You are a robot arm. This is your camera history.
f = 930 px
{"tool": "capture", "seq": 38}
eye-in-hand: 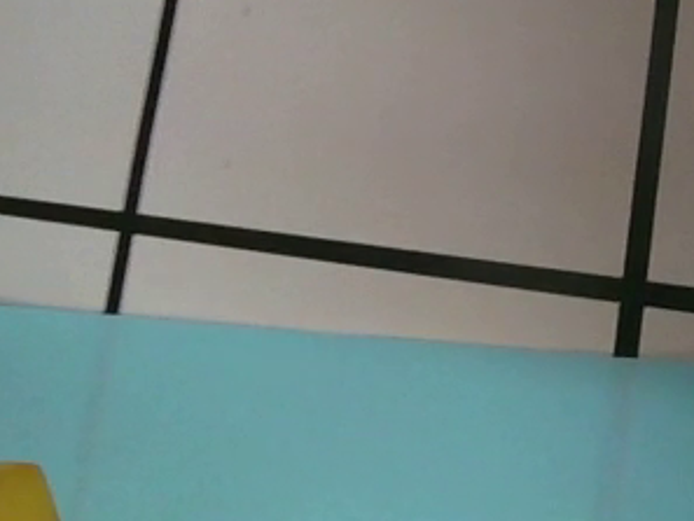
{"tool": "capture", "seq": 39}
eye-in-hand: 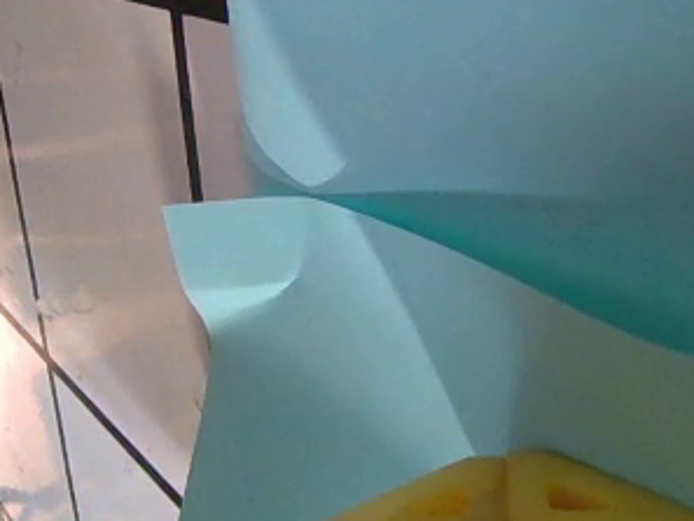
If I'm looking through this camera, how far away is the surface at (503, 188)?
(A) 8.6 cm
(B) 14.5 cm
A
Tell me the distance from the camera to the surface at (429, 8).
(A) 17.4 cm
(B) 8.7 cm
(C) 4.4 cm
B
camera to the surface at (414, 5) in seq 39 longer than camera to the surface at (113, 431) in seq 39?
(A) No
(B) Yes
A
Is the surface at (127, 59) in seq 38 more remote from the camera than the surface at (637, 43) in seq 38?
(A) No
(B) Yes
B
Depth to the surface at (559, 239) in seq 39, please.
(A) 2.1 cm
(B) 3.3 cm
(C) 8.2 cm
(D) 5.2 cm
C
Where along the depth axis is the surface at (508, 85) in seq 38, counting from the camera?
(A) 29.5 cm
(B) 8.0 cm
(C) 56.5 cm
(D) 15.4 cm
D
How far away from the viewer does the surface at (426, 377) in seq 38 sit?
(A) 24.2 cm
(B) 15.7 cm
B
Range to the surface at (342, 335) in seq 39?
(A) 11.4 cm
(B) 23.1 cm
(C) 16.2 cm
A
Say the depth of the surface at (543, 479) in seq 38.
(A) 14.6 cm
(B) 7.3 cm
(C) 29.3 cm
A
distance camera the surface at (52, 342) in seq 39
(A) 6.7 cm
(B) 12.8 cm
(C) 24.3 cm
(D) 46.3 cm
C
